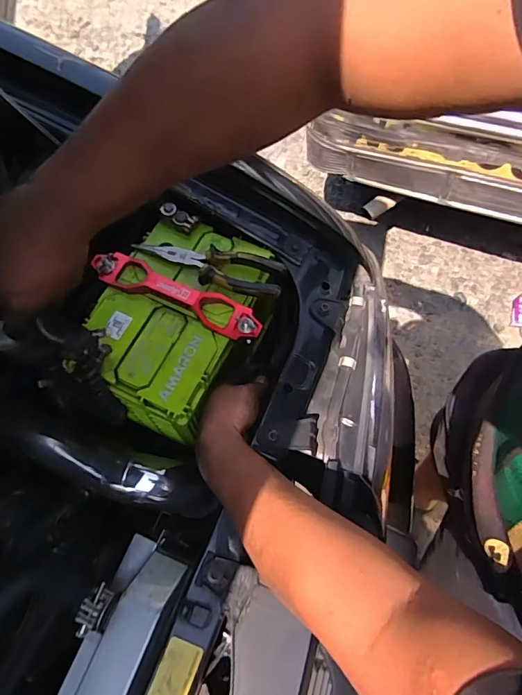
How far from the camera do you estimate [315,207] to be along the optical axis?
58.8cm

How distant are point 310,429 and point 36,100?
546 millimetres

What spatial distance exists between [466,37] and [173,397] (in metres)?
0.41

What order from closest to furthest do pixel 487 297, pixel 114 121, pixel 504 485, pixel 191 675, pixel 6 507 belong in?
pixel 114 121
pixel 504 485
pixel 191 675
pixel 6 507
pixel 487 297

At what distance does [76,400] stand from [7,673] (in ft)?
1.10

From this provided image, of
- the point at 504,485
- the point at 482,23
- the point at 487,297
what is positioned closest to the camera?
the point at 482,23

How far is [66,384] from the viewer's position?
1.990 feet

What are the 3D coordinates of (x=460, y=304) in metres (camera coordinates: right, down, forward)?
(0.714, -0.153, 1.619)

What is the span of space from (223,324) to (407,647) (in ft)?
1.21

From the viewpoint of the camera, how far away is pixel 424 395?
1468 millimetres

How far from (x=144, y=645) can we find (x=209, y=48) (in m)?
0.51

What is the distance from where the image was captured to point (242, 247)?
58.8 cm

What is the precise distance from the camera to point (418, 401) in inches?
57.24

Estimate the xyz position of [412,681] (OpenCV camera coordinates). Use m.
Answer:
(0.088, 0.194, 0.262)

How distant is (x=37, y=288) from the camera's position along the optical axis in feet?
1.29

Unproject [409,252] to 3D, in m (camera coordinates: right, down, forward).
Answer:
(0.569, -0.365, 1.729)

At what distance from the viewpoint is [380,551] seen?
0.35 meters

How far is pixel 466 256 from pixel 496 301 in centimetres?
21.1

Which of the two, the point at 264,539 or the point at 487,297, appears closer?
the point at 264,539

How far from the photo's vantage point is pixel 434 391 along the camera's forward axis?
4.813 feet

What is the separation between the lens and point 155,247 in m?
0.57

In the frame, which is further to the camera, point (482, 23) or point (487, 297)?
point (487, 297)

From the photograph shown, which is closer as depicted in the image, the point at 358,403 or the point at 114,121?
the point at 114,121
